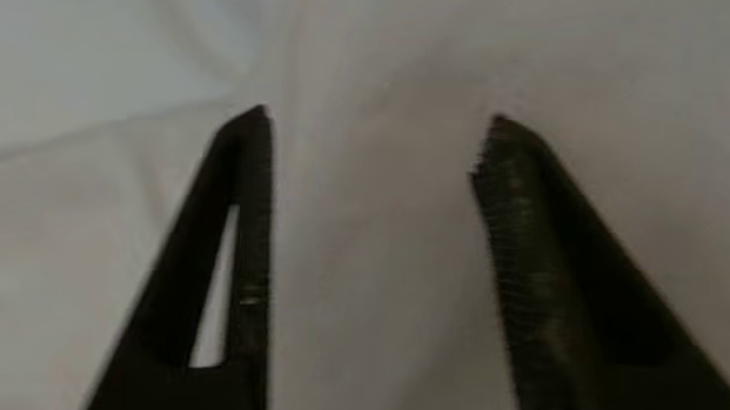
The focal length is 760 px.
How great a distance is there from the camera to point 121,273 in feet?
0.925

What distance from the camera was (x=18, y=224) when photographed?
1.021ft

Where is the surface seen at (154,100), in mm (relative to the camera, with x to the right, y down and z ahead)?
(-94, -47, 332)

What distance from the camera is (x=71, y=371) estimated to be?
0.899ft

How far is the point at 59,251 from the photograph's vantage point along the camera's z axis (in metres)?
0.295

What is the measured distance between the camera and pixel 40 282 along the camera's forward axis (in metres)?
0.288

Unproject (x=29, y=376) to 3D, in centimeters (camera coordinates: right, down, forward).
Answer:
(-12.3, 6.3, 27.6)

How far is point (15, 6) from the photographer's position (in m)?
0.369

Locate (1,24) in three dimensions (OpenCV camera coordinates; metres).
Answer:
(-0.184, -0.091, 0.370)

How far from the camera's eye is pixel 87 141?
1.091 ft

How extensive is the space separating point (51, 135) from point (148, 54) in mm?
60

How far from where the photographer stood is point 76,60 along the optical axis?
1.144ft

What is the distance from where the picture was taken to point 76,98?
34.5 centimetres
